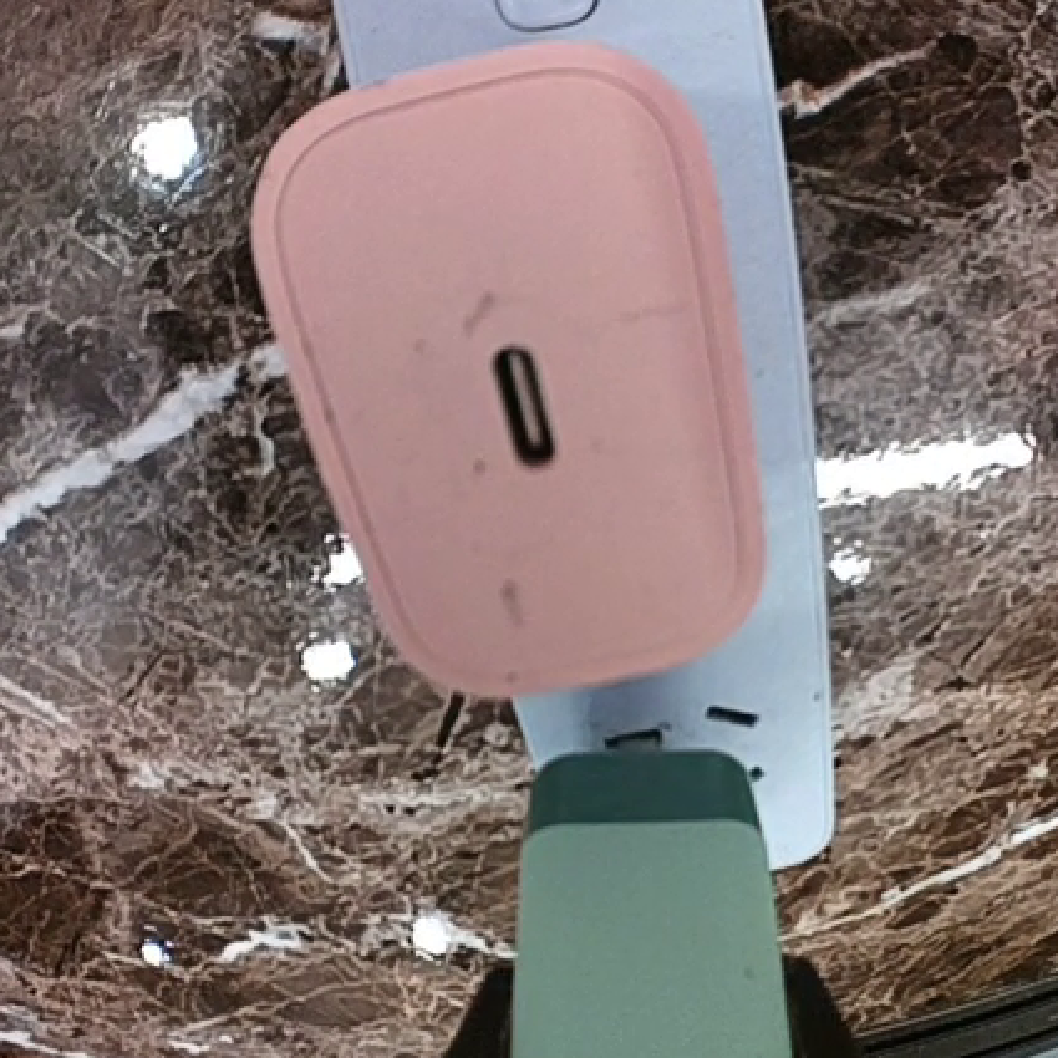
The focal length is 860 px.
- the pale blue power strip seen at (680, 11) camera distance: 0.075 m
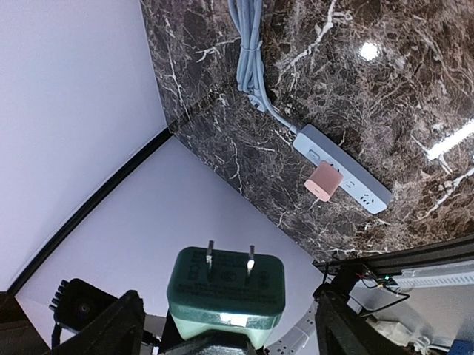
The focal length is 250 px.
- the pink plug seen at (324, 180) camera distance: 0.342 m
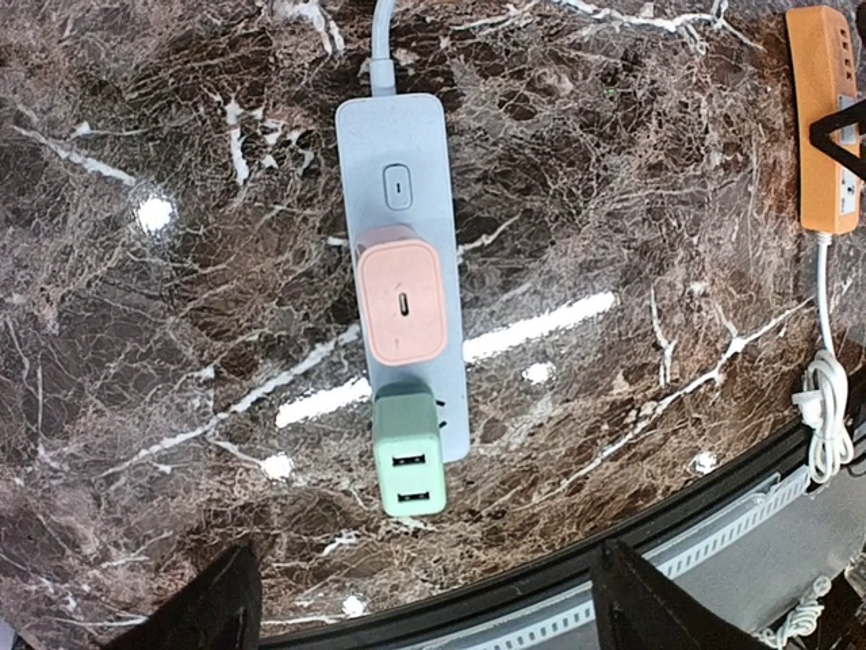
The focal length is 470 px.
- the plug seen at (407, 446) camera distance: 0.168 m
